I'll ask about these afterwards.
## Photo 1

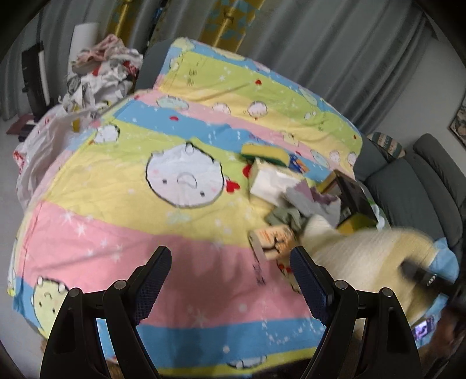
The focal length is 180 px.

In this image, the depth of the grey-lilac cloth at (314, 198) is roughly 32 cm.
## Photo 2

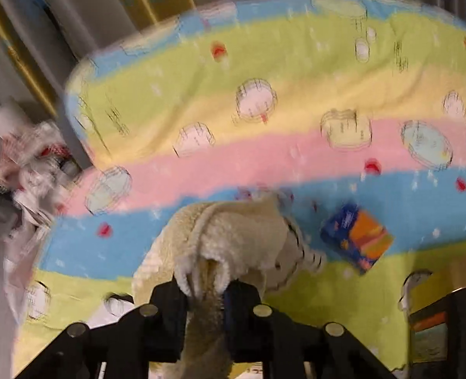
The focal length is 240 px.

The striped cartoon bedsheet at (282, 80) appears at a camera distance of 36 cm.
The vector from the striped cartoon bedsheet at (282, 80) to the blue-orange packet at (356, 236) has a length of 27 cm.
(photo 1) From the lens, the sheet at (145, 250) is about 19 cm away.
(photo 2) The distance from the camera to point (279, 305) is 21 cm.
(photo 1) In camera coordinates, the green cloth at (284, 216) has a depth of 28 cm.
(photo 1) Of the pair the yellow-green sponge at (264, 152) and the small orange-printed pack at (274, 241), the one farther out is the yellow-green sponge.
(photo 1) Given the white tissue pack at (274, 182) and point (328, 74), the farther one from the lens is point (328, 74).
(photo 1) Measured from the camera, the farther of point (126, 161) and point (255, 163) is point (255, 163).
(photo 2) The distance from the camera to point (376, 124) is 33 cm.
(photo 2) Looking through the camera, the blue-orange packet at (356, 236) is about 21 cm away.
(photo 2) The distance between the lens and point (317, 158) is 32 cm.
